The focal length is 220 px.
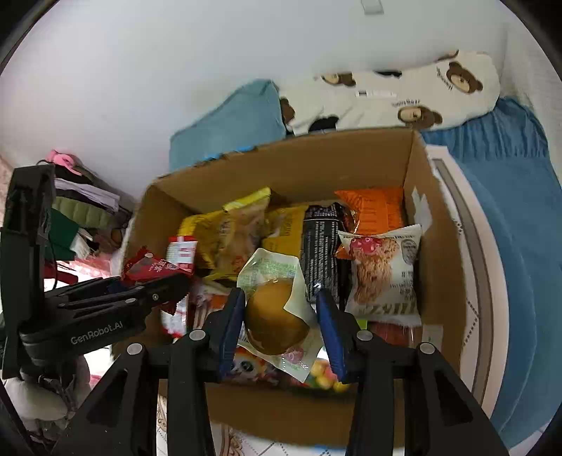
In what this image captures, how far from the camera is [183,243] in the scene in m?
0.258

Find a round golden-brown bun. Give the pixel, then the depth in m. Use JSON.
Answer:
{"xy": [276, 319], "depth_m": 0.110}

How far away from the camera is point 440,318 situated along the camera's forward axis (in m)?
0.123

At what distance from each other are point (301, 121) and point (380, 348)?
0.824m

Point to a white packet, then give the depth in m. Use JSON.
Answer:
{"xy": [383, 270], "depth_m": 0.165}

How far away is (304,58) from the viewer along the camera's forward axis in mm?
656

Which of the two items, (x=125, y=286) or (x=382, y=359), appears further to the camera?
(x=125, y=286)

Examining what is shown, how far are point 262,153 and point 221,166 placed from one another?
52mm

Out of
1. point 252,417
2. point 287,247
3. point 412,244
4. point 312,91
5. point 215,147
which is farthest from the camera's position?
point 215,147

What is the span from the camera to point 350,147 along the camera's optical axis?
0.605 feet

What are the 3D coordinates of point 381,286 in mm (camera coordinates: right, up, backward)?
(83, -39, -164)

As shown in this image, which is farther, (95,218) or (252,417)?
(95,218)

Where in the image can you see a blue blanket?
[509,196]

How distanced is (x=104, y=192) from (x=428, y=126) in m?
2.092

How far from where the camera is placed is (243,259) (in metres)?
0.226

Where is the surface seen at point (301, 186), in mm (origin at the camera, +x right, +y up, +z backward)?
(23, 60, -244)

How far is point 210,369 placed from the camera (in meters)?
0.064

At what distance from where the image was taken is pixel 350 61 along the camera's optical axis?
0.636 m

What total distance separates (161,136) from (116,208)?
818 mm

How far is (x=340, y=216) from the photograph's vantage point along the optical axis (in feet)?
0.732
